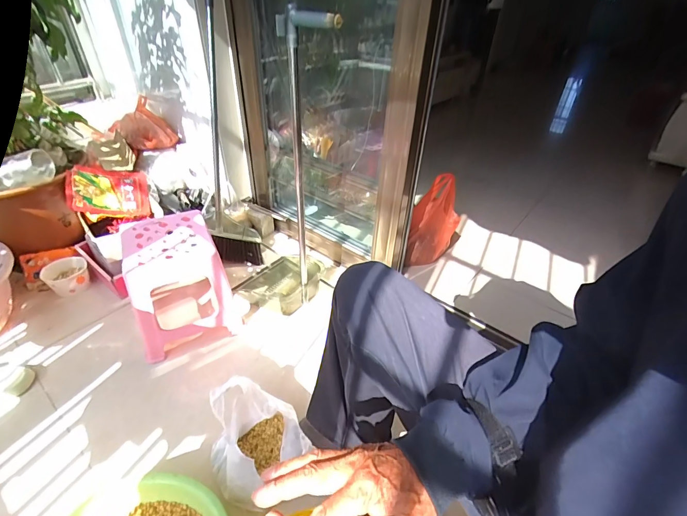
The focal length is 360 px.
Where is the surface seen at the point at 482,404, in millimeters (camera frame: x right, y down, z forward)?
(142, 150, 364)

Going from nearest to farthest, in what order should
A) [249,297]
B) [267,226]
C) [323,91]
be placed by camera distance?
[249,297] < [267,226] < [323,91]

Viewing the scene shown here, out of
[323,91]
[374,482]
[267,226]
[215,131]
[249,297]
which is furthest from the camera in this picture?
[323,91]

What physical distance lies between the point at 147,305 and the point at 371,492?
2.580 feet

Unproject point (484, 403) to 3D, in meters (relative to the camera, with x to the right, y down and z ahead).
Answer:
(0.143, 0.148, 0.361)

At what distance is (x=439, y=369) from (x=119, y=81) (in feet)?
5.898

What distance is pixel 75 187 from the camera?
44.13 inches

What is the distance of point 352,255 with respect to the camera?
4.103 ft

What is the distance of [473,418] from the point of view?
335 mm

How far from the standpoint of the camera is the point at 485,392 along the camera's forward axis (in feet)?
1.196

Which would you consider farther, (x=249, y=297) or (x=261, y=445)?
(x=249, y=297)

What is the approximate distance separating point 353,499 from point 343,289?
0.266 m

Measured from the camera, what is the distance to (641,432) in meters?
0.206

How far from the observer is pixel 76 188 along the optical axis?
1.121 metres

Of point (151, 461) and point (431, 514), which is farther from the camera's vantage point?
point (151, 461)

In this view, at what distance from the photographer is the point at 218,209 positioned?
4.078 feet

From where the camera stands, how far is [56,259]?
46.36 inches

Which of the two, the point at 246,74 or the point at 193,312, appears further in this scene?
the point at 246,74

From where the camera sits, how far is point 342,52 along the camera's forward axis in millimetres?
2229

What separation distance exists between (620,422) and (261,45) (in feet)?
4.422

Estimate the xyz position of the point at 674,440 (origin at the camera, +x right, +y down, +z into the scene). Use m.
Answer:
(0.182, 0.100, 0.196)

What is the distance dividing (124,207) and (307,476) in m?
1.189

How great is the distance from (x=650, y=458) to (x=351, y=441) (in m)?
0.522
